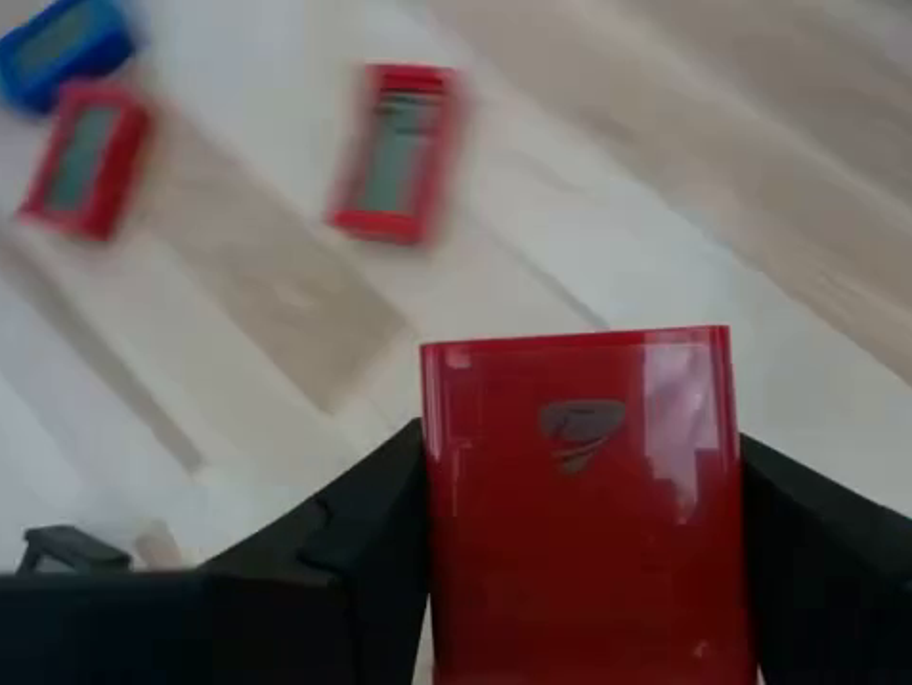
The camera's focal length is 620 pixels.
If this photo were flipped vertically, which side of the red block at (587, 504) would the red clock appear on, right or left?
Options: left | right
left

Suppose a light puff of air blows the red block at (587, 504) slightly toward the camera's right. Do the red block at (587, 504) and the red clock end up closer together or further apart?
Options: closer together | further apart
further apart

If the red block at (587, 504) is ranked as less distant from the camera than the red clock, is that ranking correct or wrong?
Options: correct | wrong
correct

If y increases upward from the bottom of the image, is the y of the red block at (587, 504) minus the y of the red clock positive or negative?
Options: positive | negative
negative

